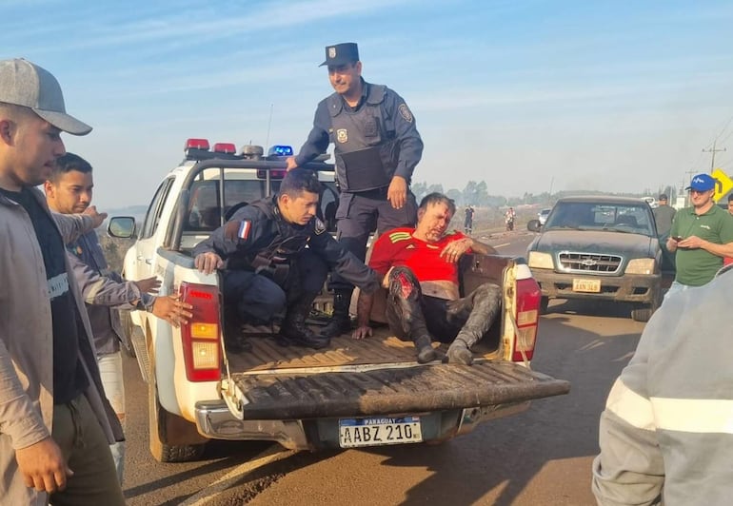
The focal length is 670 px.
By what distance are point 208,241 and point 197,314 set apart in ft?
3.00

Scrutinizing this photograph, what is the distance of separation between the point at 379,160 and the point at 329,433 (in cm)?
278

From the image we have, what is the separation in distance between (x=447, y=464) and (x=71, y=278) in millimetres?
2984

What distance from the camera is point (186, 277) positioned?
11.8ft

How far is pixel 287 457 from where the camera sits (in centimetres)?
459

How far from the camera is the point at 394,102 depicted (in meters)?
5.73

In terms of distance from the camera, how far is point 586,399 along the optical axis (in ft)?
19.3

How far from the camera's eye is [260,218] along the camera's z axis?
444 centimetres

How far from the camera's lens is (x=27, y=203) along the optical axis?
7.63ft

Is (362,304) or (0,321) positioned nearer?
(0,321)

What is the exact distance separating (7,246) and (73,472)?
0.85m

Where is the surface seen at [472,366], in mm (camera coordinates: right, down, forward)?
(641, 687, 4047)

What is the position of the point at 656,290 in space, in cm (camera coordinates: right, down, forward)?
(400, 52, 924)

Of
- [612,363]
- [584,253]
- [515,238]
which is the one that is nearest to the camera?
[612,363]

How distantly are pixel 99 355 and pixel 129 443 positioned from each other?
1.59 m

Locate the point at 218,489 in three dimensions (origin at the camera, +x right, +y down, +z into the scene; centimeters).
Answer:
(-89, 142, 402)

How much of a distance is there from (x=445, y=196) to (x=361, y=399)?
232 centimetres

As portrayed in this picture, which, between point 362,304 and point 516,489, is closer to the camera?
point 516,489

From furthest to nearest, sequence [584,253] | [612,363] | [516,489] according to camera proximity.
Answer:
[584,253], [612,363], [516,489]

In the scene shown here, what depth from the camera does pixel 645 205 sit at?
10.9 metres

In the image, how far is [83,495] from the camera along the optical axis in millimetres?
2406

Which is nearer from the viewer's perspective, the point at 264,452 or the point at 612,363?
the point at 264,452

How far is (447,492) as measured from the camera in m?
4.06
